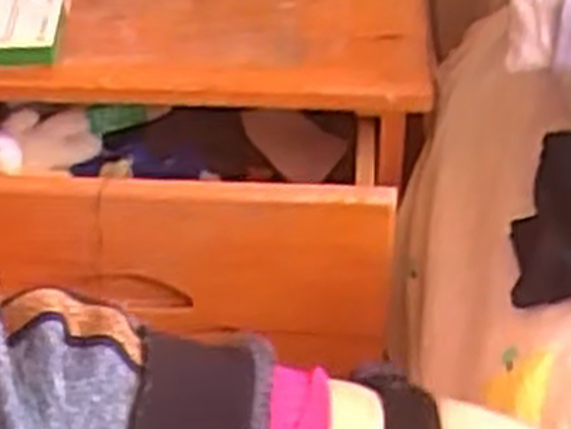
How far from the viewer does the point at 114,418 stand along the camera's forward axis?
32.4cm

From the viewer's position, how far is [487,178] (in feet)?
2.531

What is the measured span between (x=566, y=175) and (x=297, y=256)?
0.181m

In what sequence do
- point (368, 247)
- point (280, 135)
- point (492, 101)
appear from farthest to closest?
point (280, 135)
point (492, 101)
point (368, 247)

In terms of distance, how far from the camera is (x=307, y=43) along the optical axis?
0.836 meters

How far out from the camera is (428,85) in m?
0.778

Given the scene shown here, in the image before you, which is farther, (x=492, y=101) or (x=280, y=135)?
(x=280, y=135)

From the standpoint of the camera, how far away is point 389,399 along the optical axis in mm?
380

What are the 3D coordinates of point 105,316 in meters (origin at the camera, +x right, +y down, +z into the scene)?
(-0.055, 0.031, 0.339)

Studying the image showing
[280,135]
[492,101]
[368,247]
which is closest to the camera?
[368,247]

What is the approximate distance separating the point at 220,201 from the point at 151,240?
0.183ft

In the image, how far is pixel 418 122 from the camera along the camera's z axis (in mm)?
823

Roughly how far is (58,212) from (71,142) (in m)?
0.168

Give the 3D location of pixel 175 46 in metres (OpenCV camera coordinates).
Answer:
(-0.083, -0.126, 0.844)

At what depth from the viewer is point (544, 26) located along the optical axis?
652 mm

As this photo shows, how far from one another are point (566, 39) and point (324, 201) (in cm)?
17.7

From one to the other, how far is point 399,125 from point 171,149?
214mm

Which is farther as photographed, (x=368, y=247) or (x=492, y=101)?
(x=492, y=101)

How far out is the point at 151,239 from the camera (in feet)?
2.395

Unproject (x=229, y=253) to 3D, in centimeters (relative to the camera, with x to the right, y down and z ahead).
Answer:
(-3.7, 2.6, 73.5)

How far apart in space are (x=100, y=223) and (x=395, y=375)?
0.383 meters

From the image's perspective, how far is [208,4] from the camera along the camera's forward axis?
0.867 meters
